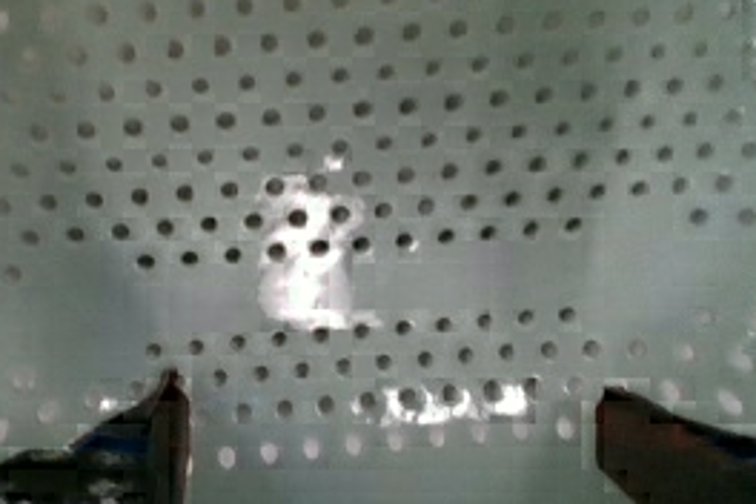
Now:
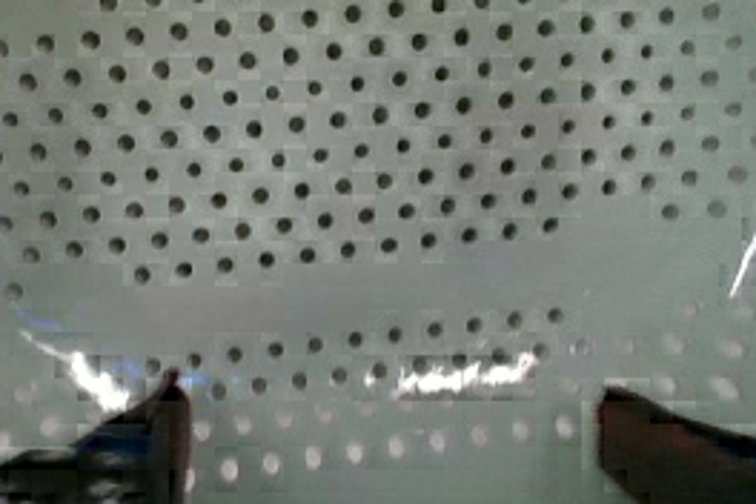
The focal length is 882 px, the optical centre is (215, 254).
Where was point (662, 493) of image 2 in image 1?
on the gripper
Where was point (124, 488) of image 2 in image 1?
on the gripper
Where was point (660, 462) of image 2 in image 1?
on the gripper
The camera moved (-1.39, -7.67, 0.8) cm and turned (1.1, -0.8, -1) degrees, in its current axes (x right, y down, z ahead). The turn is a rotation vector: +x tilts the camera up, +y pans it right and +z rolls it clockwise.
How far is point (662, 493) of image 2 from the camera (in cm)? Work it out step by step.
Same point in image 1: it moves with the camera, so can't triangulate
Depth by eye ≈ 14.8 cm
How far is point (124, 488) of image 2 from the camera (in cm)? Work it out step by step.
Same point in image 1: it moves with the camera, so can't triangulate
Depth by eye ≈ 11.5 cm
